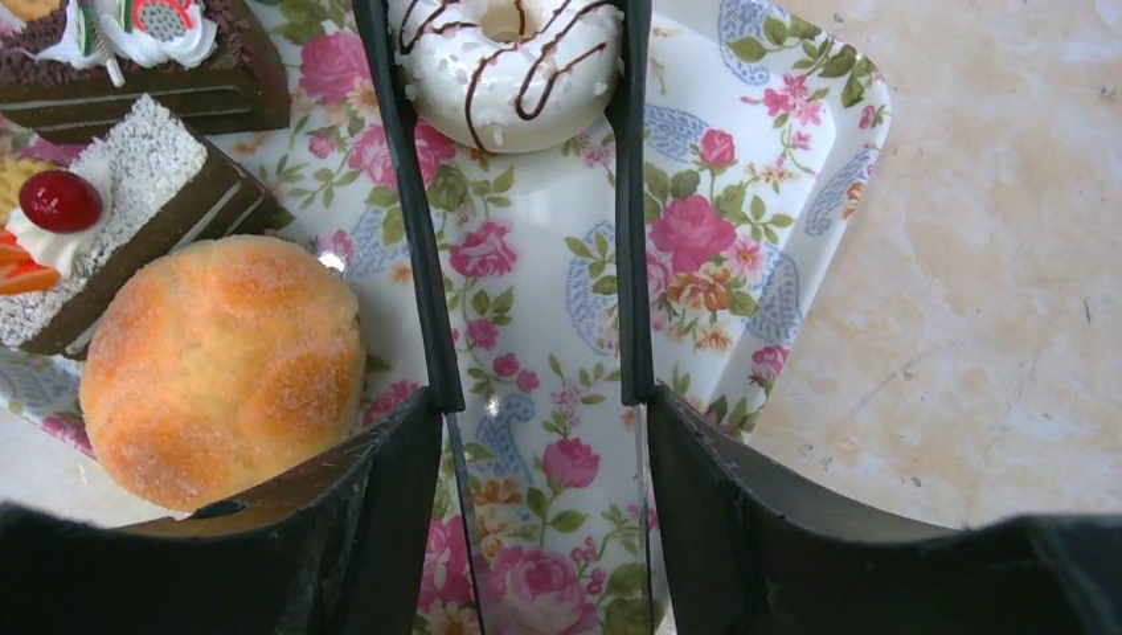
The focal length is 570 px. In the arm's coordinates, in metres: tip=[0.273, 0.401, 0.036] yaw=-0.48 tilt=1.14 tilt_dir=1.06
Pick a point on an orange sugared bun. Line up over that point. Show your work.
Orange sugared bun: at (228, 357)
Going straight down, the gripper lands at: (544, 408)
Gap right in the image ≈ -0.071 m
Gap up in the image ≈ 0.005 m
Image right, in the arm's axes = (cos(yaw), sin(yaw)) = (cos(-0.48), sin(-0.48)) = (0.887, -0.462)
Image up, in the arm's axes = (-sin(yaw), cos(yaw)) = (0.462, 0.887)
Move = gap right * image right + gap up * image up = -0.071 * (0.887, -0.462) + 0.005 * (0.462, 0.887) = (-0.061, 0.037) m
New position = tip + move = (0.273, 0.401) + (-0.061, 0.037) = (0.212, 0.438) m
Length of the move = sqrt((-0.061)^2 + 0.037^2) = 0.071 m
Lined up before moving (within 0.02 m)? 0.071 >= 0.02, so no
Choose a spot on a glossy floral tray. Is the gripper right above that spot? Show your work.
Glossy floral tray: at (769, 125)
Going straight down, the gripper lands at: (544, 408)
Gap right in the image ≈ 0.074 m
Gap up in the image ≈ 0.092 m
Image right, in the arm's axes = (cos(yaw), sin(yaw)) = (cos(-0.48), sin(-0.48)) = (0.887, -0.462)
Image up, in the arm's axes = (-sin(yaw), cos(yaw)) = (0.462, 0.887)
Move = gap right * image right + gap up * image up = 0.074 * (0.887, -0.462) + 0.092 * (0.462, 0.887) = (0.108, 0.047) m
New position = tip + move = (0.273, 0.401) + (0.108, 0.047) = (0.381, 0.448) m
Length of the move = sqrt(0.108^2 + 0.047^2) = 0.118 m
Lined up (within 0.02 m)? 0.118 >= 0.02, so no
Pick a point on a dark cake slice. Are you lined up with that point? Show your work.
Dark cake slice: at (188, 199)
Going straight down, the gripper lands at: (544, 408)
Gap right in the image ≈ -0.088 m
Gap up in the image ≈ 0.045 m
Image right, in the arm's axes = (cos(yaw), sin(yaw)) = (cos(-0.48), sin(-0.48)) = (0.887, -0.462)
Image up, in the arm's axes = (-sin(yaw), cos(yaw)) = (0.462, 0.887)
Move = gap right * image right + gap up * image up = -0.088 * (0.887, -0.462) + 0.045 * (0.462, 0.887) = (-0.057, 0.081) m
New position = tip + move = (0.273, 0.401) + (-0.057, 0.081) = (0.216, 0.482) m
Length of the move = sqrt((-0.057)^2 + 0.081^2) = 0.099 m
Lined up (within 0.02 m)? 0.099 >= 0.02, so no
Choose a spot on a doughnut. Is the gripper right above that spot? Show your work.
Doughnut: at (512, 66)
Going straight down, the gripper lands at: (544, 408)
Gap right in the image ≈ -0.010 m
Gap up in the image ≈ 0.080 m
Image right, in the arm's axes = (cos(yaw), sin(yaw)) = (cos(-0.48), sin(-0.48)) = (0.887, -0.462)
Image up, in the arm's axes = (-sin(yaw), cos(yaw)) = (0.462, 0.887)
Move = gap right * image right + gap up * image up = -0.010 * (0.887, -0.462) + 0.080 * (0.462, 0.887) = (0.028, 0.076) m
New position = tip + move = (0.273, 0.401) + (0.028, 0.076) = (0.301, 0.477) m
Length of the move = sqrt(0.028^2 + 0.076^2) = 0.081 m
Lined up (within 0.02 m)? 0.081 >= 0.02, so no
